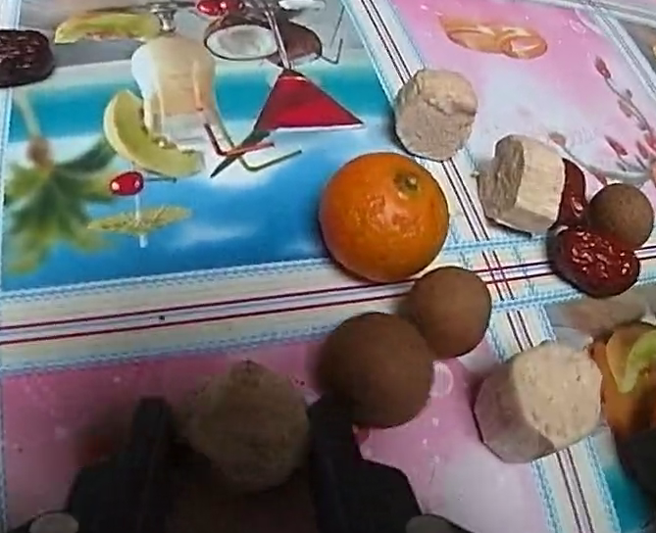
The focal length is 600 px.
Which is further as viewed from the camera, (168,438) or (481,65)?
(481,65)

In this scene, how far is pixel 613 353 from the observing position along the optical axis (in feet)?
0.542

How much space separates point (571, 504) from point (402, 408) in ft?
0.185

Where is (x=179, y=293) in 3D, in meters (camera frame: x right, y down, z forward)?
(-0.036, 0.007, 0.142)

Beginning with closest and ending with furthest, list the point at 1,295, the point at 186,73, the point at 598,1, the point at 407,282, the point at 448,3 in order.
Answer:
the point at 1,295, the point at 407,282, the point at 186,73, the point at 448,3, the point at 598,1

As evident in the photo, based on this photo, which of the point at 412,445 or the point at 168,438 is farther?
the point at 412,445

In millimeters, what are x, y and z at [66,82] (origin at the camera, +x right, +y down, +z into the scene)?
(-81, -59, 171)

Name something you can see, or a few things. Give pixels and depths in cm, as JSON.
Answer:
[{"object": "beige crumbly cake", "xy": [245, 440], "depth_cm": 10.7}]

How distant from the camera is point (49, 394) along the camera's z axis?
121 millimetres

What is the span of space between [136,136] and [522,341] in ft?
0.403

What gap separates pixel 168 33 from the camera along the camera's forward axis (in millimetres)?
191

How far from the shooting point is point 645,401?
0.159m

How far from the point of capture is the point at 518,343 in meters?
0.158

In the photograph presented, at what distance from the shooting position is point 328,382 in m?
0.131

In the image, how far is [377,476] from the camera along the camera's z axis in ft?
0.311

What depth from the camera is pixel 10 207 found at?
5.63 inches

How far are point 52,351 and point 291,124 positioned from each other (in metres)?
0.098

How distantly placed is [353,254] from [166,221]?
0.049m
